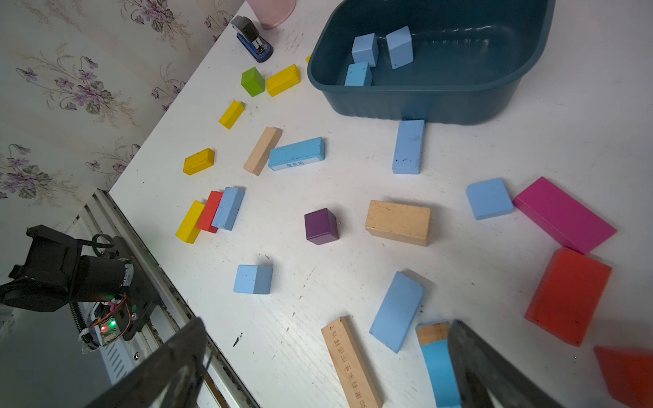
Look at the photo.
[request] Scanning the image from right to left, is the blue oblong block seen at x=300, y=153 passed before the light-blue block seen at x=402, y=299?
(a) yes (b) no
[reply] (b) no
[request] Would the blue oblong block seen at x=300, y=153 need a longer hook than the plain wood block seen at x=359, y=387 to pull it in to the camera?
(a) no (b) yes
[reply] (b) yes
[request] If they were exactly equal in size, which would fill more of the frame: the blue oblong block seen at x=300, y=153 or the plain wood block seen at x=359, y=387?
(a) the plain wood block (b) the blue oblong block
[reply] (a) the plain wood block
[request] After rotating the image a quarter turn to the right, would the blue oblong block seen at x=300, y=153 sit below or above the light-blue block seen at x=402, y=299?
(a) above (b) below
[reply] (a) above
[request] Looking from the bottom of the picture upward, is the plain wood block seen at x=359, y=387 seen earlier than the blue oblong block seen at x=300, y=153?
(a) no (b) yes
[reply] (b) yes
